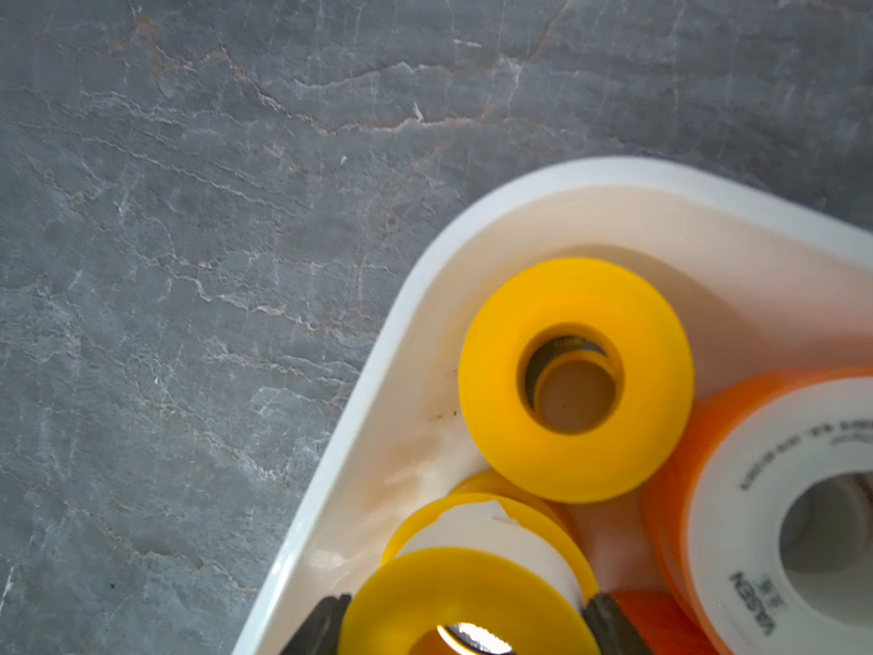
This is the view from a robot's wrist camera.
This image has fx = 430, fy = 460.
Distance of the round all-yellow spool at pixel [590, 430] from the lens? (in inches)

~4.3 in

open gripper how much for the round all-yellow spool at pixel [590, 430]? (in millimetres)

~57 mm

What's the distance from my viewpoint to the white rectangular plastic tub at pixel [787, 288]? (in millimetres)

~94 mm

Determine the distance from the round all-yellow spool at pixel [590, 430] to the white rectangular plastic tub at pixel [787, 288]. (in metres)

~0.051 m

